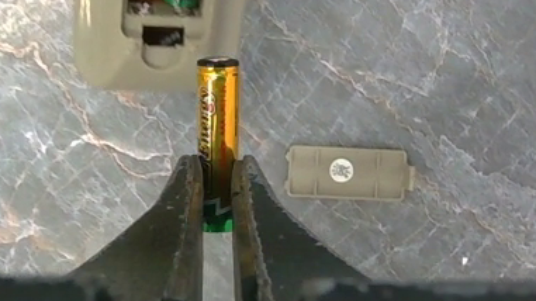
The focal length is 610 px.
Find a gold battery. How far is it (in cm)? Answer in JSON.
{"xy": [214, 68], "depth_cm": 14.2}
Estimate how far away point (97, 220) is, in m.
0.280
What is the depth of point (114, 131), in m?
0.279
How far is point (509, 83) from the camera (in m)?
0.290
